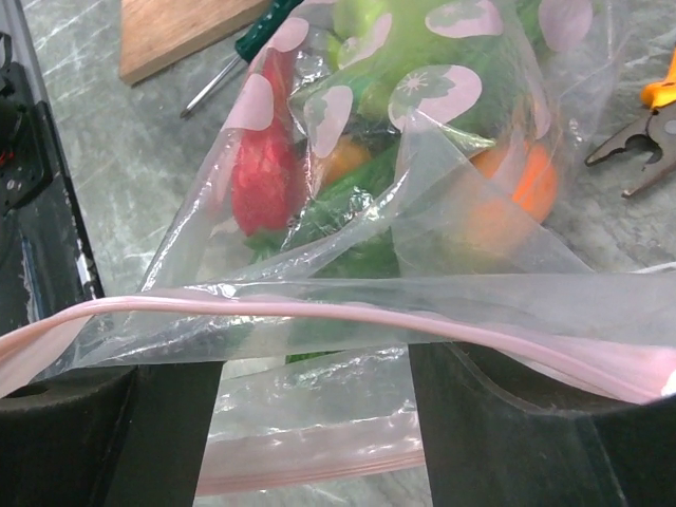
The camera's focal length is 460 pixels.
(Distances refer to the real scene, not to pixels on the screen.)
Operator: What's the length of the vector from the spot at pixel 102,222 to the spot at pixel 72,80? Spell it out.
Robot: eight inches
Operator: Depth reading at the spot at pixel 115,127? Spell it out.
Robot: seventeen inches
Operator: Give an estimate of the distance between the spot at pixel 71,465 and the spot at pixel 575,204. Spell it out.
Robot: ten inches
